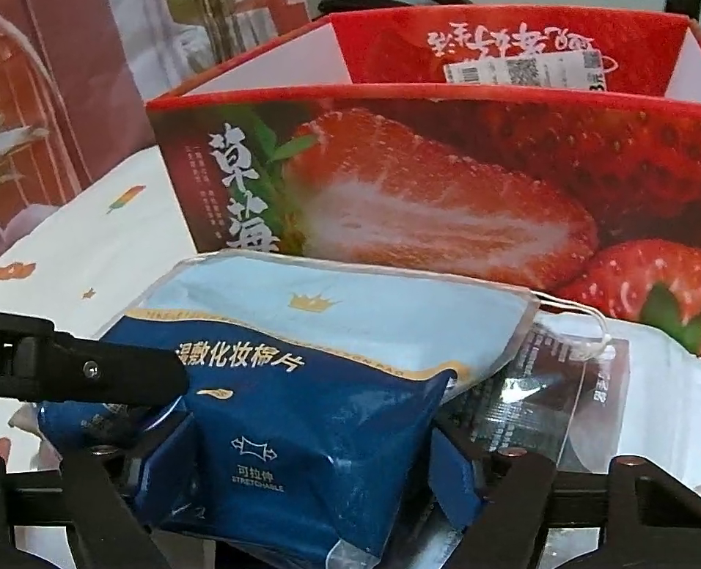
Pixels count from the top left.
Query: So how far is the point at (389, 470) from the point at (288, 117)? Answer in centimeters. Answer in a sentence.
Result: In the real scene, the point at (389, 470) and the point at (288, 117) are separated by 18.2 cm, point to point.
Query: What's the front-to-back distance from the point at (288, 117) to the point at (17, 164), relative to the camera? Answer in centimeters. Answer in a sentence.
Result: The distance from the camera to the point at (17, 164) exceeds that to the point at (288, 117) by 23.7 cm.
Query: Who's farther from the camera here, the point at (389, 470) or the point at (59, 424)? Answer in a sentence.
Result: Ranking the point at (389, 470) and the point at (59, 424) by depth, the farther comes out as the point at (59, 424).
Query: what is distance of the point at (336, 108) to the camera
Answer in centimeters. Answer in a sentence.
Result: From the viewpoint of this photo, the point at (336, 108) is 23.6 cm away.
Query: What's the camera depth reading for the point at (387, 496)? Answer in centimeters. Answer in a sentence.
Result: Seen from the camera, the point at (387, 496) lies at a depth of 12.2 cm.
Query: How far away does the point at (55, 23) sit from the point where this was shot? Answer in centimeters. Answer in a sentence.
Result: The depth of the point at (55, 23) is 48.6 cm.
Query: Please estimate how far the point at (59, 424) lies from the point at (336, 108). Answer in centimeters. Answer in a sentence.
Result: The segment joining the point at (59, 424) and the point at (336, 108) has a length of 17.3 cm.
